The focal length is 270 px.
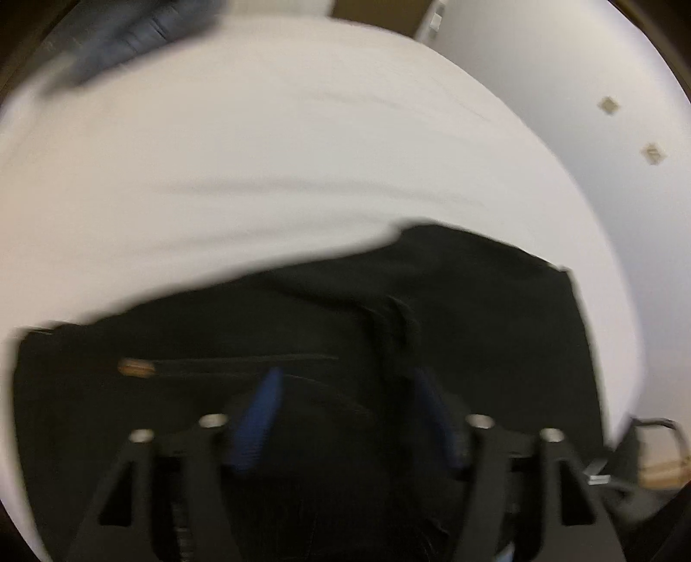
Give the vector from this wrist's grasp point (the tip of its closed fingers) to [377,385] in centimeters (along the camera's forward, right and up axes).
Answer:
(0.7, 1.7, -1.3)

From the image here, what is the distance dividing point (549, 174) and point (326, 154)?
1.606 ft

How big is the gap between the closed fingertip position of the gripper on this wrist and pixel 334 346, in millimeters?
15

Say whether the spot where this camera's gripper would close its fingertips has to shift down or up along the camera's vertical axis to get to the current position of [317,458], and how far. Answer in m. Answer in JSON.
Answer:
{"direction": "down", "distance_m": 0.043}

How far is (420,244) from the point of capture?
0.618 ft

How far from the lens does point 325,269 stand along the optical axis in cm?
15.8

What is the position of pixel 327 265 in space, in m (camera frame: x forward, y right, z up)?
(0.161, -0.011, 0.019)

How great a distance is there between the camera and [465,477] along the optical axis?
0.059 m

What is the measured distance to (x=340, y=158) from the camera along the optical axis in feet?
0.681

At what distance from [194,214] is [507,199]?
0.337 m

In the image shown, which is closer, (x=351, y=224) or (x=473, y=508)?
(x=473, y=508)

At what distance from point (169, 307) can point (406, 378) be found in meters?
0.138

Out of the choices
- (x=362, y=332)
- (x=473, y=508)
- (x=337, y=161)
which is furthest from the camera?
(x=337, y=161)

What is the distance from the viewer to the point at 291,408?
0.395 ft

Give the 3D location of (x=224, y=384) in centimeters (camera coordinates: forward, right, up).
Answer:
(11.5, -5.9, -4.3)

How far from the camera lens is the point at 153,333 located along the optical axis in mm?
115

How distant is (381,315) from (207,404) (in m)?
0.107

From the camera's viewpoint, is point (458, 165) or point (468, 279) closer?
point (468, 279)

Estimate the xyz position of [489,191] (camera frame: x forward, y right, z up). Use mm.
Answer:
(265, 171, 126)

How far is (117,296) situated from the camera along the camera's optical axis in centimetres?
11.4

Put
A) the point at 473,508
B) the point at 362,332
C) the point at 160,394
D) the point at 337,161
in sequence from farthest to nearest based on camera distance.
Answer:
the point at 337,161, the point at 362,332, the point at 160,394, the point at 473,508

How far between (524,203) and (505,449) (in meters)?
0.349

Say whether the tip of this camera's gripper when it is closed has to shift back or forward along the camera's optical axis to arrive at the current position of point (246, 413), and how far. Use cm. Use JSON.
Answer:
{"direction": "back", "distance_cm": 4.9}

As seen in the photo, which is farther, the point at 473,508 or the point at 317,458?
the point at 317,458

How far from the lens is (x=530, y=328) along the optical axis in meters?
0.188

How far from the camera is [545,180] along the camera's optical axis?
36.4 centimetres

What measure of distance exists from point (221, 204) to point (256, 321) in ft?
0.287
